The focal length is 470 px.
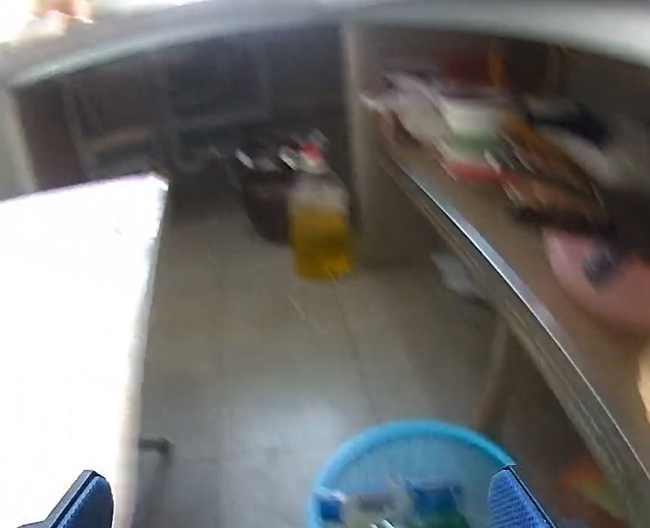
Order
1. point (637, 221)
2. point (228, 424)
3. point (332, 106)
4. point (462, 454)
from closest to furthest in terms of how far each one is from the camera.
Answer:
point (637, 221), point (462, 454), point (228, 424), point (332, 106)

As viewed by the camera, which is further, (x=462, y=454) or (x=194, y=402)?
(x=194, y=402)

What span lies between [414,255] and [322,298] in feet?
0.990

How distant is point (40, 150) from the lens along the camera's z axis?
1307 millimetres

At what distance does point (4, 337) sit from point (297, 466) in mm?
559

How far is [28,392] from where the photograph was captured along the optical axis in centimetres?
23.4

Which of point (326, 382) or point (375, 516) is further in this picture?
point (326, 382)

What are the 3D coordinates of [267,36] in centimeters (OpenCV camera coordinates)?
(-17.5, -75.5, 141.3)

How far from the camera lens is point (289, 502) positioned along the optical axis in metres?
0.666

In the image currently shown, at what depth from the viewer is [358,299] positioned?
3.780ft

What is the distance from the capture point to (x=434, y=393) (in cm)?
86.0

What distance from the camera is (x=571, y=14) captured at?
299mm

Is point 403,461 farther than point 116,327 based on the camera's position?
Yes

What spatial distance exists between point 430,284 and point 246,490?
71.6 centimetres

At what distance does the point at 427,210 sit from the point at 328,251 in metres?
0.499

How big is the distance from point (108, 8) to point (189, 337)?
137.2cm

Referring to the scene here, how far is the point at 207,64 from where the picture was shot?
1.445 metres

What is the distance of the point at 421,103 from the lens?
38.06 inches

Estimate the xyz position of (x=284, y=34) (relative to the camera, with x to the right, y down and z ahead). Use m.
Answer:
(-0.122, -0.763, 1.417)

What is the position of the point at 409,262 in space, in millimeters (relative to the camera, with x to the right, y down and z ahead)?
(235, -8, 1299)

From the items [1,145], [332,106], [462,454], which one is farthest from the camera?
[332,106]

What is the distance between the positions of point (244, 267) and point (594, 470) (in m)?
1.037

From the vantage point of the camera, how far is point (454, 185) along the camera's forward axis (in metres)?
0.791
